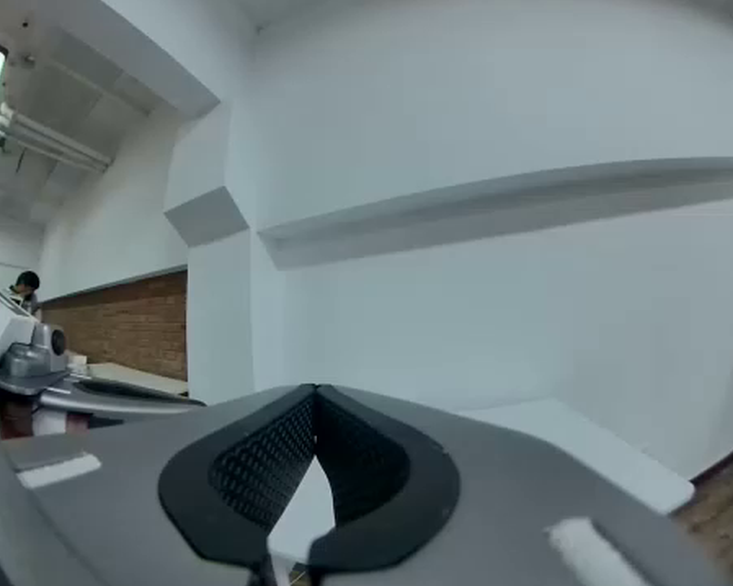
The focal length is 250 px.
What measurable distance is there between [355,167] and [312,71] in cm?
58.7

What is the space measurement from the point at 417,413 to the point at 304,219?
0.79 metres

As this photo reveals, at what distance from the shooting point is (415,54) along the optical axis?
72.5cm

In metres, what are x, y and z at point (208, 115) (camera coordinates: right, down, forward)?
(-0.645, -0.759, 0.745)

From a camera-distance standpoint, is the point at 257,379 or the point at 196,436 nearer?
the point at 196,436

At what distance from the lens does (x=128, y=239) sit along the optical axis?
106.6 centimetres

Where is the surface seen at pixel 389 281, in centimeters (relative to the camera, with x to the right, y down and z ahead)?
(7.8, -3.8, 84.4)

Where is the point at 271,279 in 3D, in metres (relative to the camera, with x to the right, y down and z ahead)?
(-0.357, -0.046, 0.887)

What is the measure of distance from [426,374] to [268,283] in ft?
2.10

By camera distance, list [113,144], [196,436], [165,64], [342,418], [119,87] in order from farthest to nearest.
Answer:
[113,144] → [119,87] → [165,64] → [342,418] → [196,436]

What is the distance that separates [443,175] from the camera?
68.8cm

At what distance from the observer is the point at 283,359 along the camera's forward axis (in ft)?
2.97

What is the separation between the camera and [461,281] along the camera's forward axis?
0.80 m

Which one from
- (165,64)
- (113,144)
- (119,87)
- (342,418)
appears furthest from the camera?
(113,144)

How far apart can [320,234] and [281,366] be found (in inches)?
20.89

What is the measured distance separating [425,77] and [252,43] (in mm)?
1134

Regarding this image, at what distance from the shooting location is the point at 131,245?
1.05 m

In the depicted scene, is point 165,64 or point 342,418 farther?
point 165,64

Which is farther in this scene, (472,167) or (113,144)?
(113,144)

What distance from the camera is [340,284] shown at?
2.879 ft

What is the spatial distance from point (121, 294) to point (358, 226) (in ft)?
5.63

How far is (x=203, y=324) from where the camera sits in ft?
2.65

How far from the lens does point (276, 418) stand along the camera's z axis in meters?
0.08
